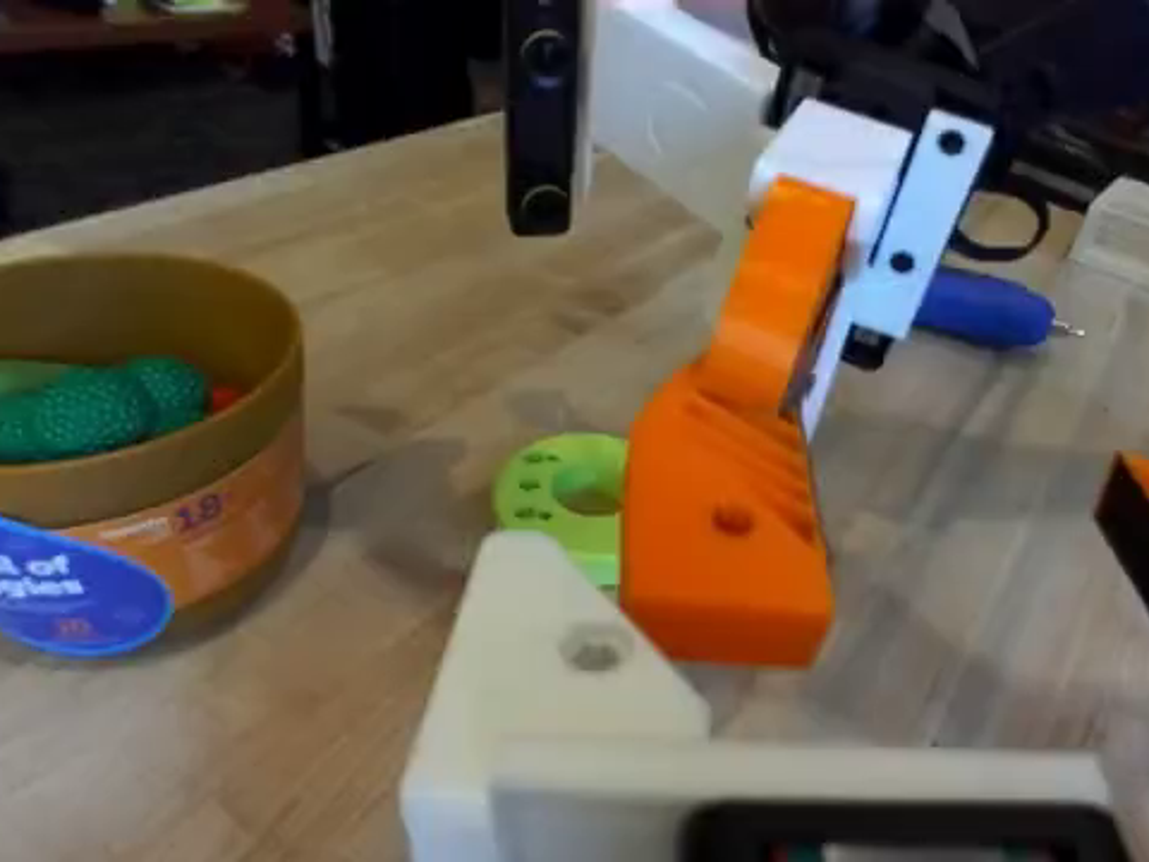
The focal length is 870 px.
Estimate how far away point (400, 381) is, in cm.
48.3
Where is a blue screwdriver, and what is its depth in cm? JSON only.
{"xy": [985, 310], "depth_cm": 59.9}
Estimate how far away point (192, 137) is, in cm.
256.6
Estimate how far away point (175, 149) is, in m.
2.49
